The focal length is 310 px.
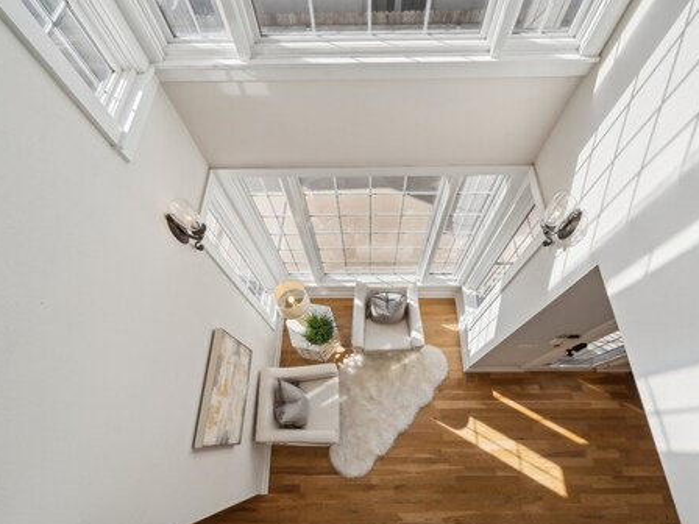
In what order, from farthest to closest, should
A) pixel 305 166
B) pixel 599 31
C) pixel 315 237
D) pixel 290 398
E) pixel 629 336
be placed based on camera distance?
1. pixel 315 237
2. pixel 290 398
3. pixel 305 166
4. pixel 599 31
5. pixel 629 336

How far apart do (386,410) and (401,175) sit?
2535 millimetres

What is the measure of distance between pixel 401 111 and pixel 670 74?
4.44 feet

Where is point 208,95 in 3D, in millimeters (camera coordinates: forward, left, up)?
(2055, 870, 1038)

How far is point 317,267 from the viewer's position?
420cm

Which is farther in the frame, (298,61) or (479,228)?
(479,228)

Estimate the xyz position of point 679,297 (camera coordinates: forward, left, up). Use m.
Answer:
(1.08, -1.21, -0.13)

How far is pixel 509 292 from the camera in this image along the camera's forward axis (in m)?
2.66

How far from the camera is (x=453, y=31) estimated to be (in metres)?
1.91

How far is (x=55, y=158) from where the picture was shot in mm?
1232

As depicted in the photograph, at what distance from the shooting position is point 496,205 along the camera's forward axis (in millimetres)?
3020

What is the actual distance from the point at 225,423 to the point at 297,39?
107 inches

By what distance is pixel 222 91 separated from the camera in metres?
2.04

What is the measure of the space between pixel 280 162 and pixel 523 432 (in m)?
3.69

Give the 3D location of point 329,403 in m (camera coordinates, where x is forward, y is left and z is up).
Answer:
(3.22, 0.18, -1.46)

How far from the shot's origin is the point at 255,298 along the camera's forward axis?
3382mm

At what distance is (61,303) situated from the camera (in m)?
1.23

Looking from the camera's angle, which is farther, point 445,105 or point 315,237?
point 315,237

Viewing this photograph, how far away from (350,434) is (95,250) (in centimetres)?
295

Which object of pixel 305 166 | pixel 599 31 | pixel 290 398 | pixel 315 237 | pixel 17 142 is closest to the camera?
pixel 17 142

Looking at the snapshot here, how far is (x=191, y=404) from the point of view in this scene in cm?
212

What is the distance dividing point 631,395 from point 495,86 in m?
3.78

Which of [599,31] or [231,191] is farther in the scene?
[231,191]
